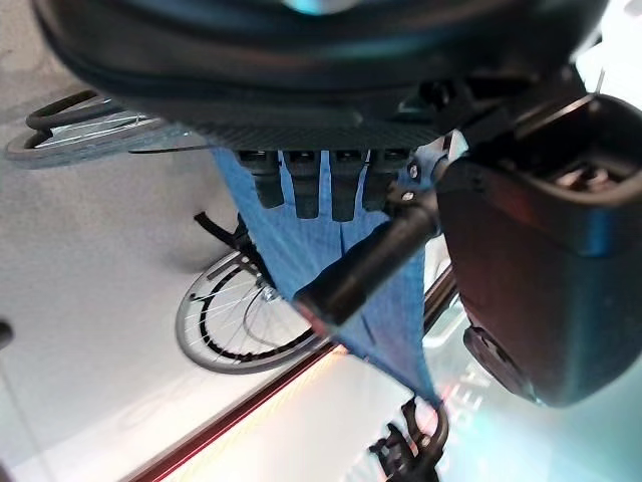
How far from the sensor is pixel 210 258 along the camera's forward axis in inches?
35.54

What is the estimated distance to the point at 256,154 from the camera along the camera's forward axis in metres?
0.108

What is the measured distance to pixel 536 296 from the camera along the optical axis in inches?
2.36

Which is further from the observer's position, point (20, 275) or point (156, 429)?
point (156, 429)

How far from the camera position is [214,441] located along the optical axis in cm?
119.3

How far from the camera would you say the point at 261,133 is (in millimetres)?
71

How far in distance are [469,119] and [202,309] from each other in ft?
3.057

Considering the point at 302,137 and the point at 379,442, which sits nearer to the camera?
the point at 302,137

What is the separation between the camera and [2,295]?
591mm

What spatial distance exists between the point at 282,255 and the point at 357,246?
34.2cm

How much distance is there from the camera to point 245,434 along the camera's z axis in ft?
4.014

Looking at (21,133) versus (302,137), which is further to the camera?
(21,133)

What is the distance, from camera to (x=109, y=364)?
2.592 feet

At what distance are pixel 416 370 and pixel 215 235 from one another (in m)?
0.662

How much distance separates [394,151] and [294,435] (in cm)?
137.7

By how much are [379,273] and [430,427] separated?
429 millimetres

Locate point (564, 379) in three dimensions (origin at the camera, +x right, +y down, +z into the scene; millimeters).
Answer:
(49, 27, 65)

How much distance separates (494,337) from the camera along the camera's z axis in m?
0.081

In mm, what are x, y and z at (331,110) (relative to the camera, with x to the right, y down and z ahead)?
(-1, -28, 61)

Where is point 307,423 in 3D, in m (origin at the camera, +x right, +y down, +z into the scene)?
(-0.115, 0.721, 1.269)

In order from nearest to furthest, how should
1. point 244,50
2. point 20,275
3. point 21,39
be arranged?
point 244,50 < point 21,39 < point 20,275

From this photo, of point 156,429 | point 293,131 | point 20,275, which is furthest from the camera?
point 156,429

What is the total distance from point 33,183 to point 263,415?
3.722 ft
